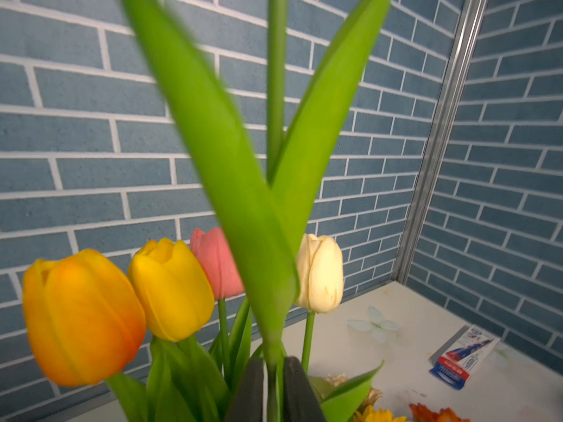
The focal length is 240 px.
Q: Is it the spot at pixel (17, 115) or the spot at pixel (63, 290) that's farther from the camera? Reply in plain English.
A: Of the spot at pixel (17, 115) and the spot at pixel (63, 290), the one farther from the camera is the spot at pixel (17, 115).
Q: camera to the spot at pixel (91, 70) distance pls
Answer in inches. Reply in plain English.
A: From where the picture was taken, the spot at pixel (91, 70) is about 10.0 inches away.
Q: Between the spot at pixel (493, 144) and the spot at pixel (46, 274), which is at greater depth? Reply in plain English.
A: Comparing the spot at pixel (493, 144) with the spot at pixel (46, 274), the object at greater depth is the spot at pixel (493, 144).
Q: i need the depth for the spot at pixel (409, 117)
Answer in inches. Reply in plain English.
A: The depth of the spot at pixel (409, 117) is 22.2 inches.
